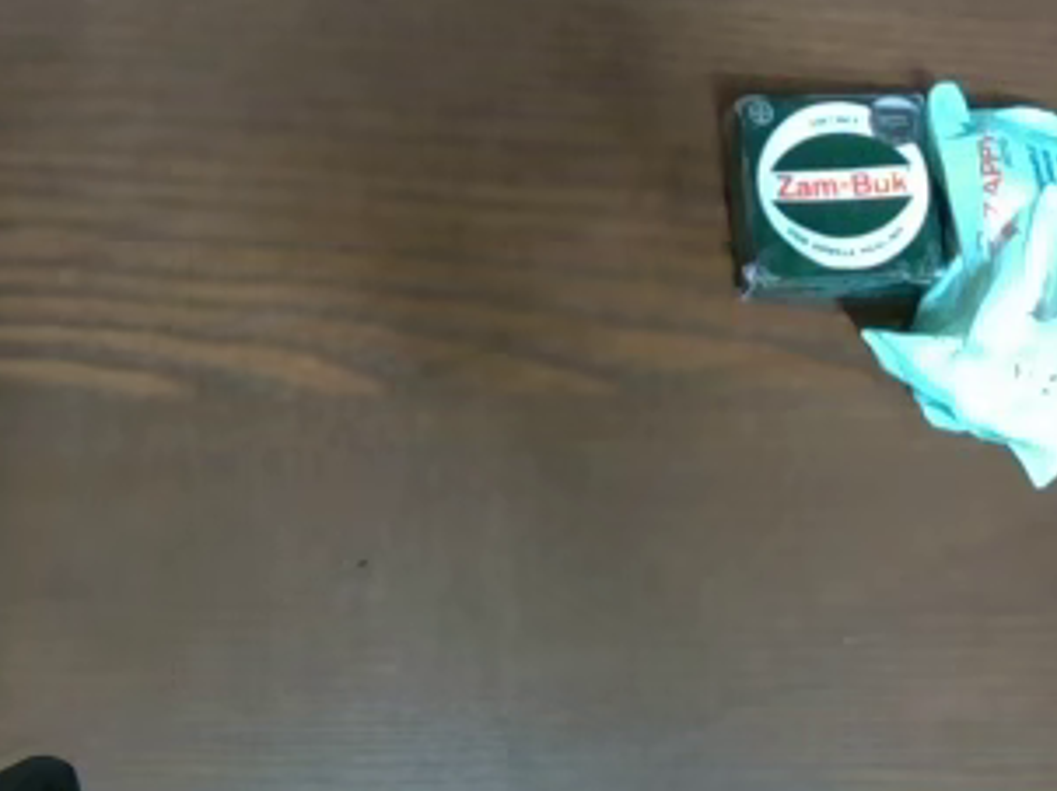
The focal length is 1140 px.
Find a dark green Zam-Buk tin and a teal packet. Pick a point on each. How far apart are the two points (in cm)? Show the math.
Dark green Zam-Buk tin: at (841, 225), depth: about 36.0 cm
Teal packet: at (981, 358), depth: about 34.7 cm
Difference across the image: about 5.9 cm
Depth difference = 36.0 - 34.7 = 1.3 cm
Distance = sqrt(difference across the image^2 + depth difference^2) = sqrt(5.9^2 + 1.3^2) = 6.0 cm
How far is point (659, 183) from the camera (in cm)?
38.3
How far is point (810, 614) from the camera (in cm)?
36.5
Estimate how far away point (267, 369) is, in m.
0.36
